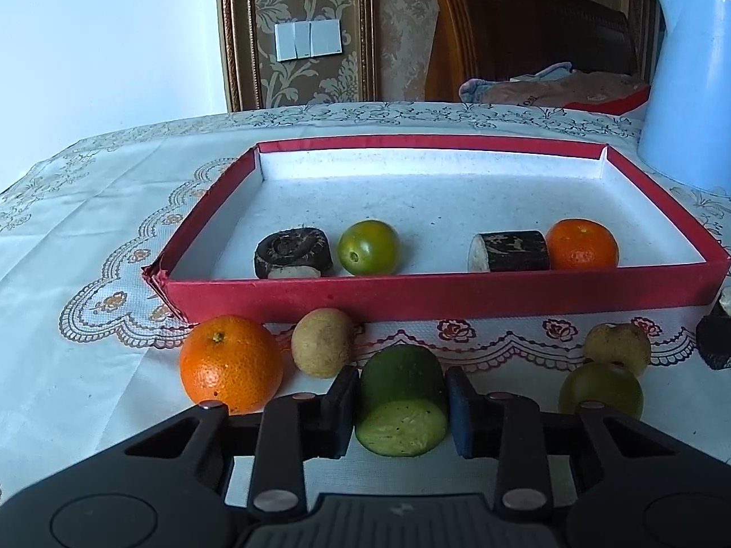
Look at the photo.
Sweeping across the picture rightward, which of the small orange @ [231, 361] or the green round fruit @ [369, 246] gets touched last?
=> the green round fruit
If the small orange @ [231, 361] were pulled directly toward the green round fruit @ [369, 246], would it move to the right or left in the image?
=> right
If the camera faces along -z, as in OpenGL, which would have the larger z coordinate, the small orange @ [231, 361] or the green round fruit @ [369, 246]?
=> the small orange
